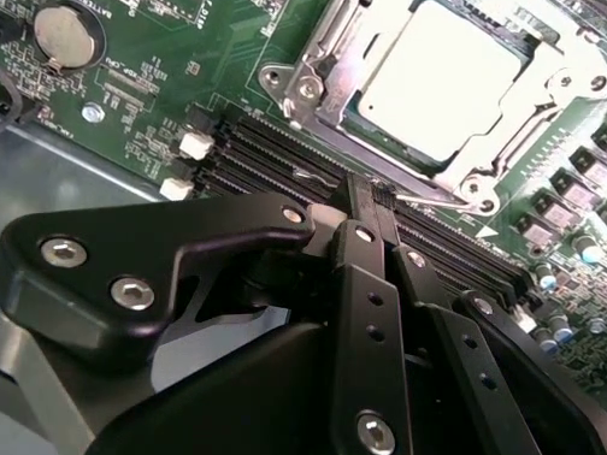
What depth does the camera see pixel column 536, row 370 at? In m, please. 0.100 meters
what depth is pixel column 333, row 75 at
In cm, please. 15.5 centimeters
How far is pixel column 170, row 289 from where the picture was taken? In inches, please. 3.0 inches
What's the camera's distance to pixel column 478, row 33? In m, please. 0.143 meters
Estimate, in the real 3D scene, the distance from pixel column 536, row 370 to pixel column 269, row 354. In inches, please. 2.4 inches
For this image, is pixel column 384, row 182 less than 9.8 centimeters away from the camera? no
